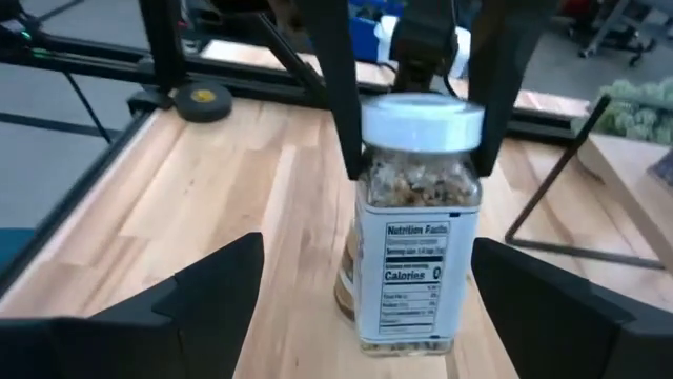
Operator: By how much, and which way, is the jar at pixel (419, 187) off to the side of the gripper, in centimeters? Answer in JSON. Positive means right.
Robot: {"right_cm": 1.7}
